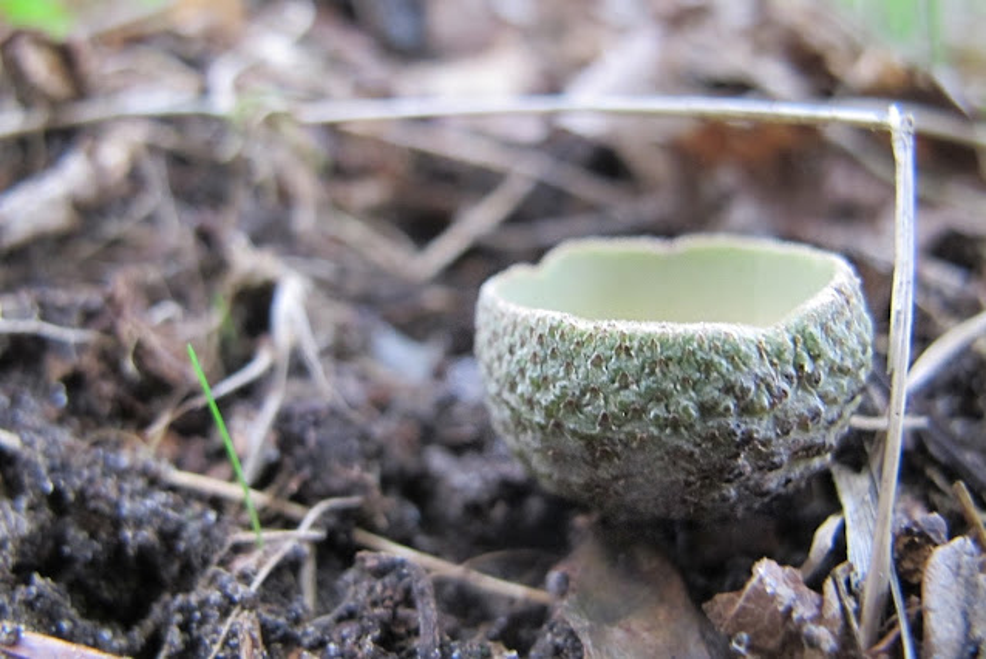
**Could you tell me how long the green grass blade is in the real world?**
1.1 centimetres

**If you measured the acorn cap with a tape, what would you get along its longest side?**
2.0 centimetres

